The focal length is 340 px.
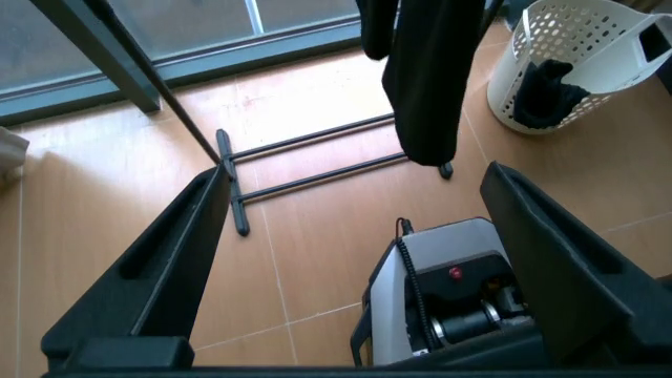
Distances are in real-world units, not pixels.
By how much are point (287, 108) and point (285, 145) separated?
0.165 meters

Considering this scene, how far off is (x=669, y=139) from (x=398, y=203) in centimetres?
105.0

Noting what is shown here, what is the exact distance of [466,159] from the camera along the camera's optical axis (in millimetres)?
1237

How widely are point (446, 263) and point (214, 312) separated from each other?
687mm

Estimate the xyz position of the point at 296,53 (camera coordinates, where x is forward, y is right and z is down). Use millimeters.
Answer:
(1361, -149, -544)

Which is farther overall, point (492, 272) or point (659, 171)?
point (659, 171)

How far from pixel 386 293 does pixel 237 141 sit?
2.616 ft

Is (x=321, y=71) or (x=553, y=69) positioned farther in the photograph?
(x=321, y=71)

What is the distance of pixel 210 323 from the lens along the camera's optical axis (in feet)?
3.306

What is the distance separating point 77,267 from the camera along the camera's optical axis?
1.119m

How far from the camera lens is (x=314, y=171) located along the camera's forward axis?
1.229m

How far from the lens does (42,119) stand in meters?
1.316

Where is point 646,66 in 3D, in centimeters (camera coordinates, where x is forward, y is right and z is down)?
(100.8, 93.0, -36.5)

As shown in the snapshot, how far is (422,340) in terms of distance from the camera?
2.623 ft

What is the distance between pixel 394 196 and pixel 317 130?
0.381 meters

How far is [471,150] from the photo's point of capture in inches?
49.17

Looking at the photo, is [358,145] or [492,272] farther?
[358,145]

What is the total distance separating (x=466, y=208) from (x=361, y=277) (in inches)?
17.12

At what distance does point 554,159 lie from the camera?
1229 mm

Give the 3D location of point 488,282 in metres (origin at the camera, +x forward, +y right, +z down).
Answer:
(0.831, 0.379, 0.230)

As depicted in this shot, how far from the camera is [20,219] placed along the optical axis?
1.179 metres
